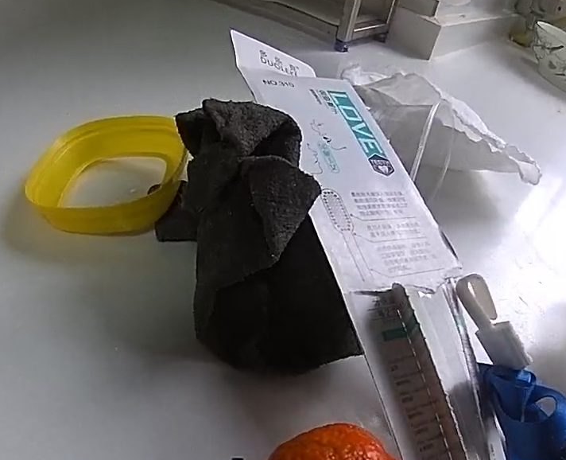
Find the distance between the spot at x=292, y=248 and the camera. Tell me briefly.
About 15.3 cm from the camera.
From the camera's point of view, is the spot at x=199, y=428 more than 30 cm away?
no
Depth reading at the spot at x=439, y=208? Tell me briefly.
26.3 cm or so.
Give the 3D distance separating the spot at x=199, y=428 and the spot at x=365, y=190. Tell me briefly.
Straight line: 10.0 cm.
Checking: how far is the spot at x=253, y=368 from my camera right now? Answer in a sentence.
It's about 16.6 cm away.
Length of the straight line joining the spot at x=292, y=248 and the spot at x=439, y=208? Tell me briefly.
Around 13.9 cm, point to point.
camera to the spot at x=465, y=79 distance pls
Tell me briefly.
About 43.2 cm.
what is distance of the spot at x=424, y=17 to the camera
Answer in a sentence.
Its depth is about 43.0 cm.
